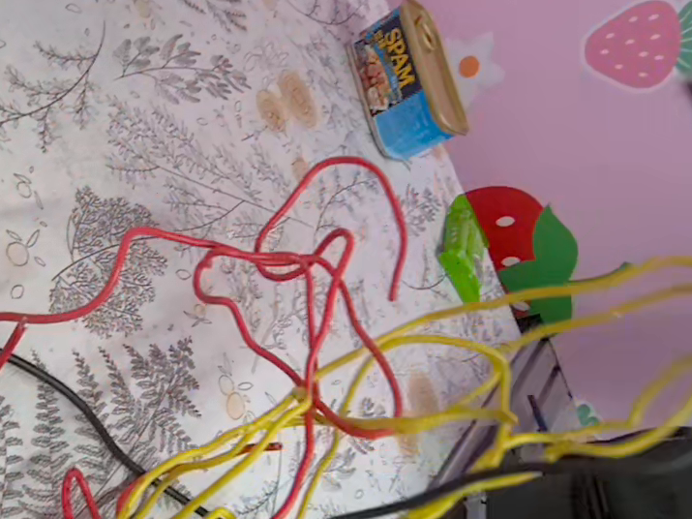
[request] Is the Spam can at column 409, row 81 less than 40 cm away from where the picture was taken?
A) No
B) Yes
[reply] A) No
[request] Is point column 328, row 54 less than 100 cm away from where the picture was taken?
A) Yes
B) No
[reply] A) Yes
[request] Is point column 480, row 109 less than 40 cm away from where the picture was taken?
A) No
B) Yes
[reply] A) No
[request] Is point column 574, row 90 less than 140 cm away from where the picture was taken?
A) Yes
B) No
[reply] A) Yes
